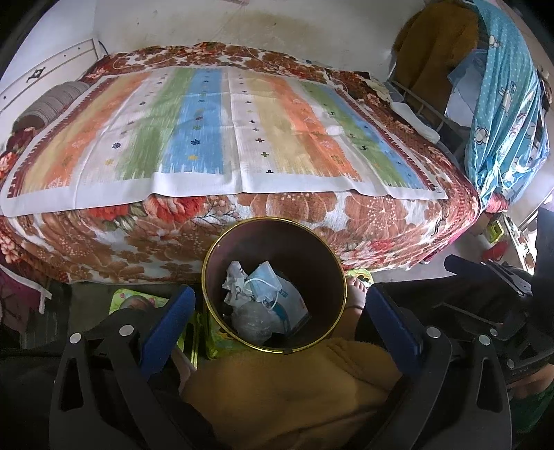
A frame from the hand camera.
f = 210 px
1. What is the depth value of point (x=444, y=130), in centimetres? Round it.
Around 86 centimetres.
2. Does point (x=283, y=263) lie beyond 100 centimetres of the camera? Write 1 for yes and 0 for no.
0
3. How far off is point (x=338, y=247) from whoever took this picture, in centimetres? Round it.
Around 53 centimetres.
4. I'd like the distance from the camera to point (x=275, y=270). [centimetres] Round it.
The camera is 51 centimetres from point (x=275, y=270).
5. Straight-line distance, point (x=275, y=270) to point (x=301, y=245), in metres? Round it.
Just about 0.11 metres.
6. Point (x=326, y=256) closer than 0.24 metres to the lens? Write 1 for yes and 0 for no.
0
